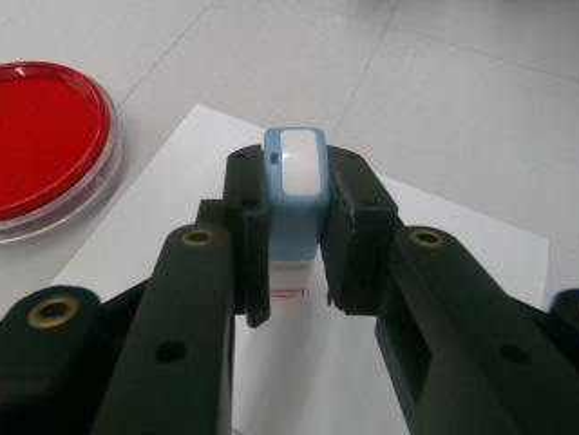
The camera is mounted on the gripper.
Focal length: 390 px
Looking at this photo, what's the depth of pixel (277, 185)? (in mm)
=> 98
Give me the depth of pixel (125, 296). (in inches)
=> 2.9
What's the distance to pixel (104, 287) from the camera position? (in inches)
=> 5.0
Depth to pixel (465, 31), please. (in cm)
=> 21.0
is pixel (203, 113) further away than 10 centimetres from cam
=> Yes.
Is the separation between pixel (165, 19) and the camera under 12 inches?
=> Yes.
